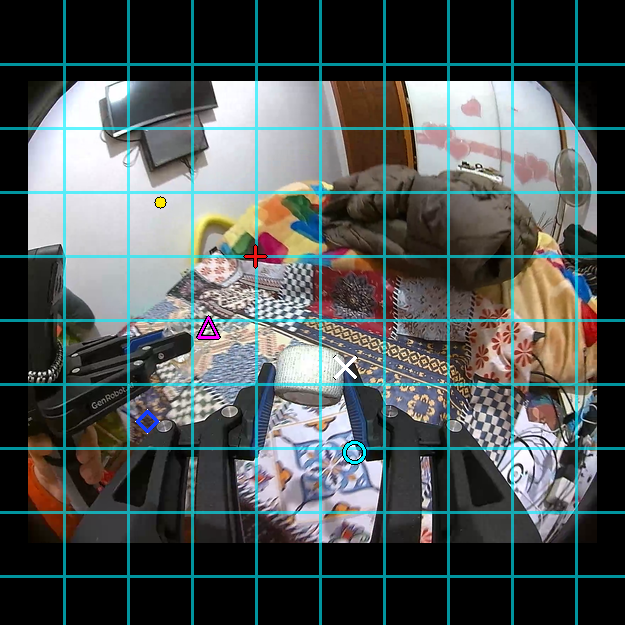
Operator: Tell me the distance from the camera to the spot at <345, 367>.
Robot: 11.7cm.
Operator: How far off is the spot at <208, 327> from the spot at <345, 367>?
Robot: 44.3cm.
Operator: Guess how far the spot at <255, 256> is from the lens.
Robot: 68.8cm.
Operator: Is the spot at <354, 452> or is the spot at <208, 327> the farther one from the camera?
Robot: The spot at <208, 327>.
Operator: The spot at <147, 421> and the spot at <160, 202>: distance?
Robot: 117.1cm.
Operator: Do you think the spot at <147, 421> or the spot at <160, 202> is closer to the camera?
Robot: The spot at <147, 421>.
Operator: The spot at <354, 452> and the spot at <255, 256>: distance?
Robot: 62.6cm.
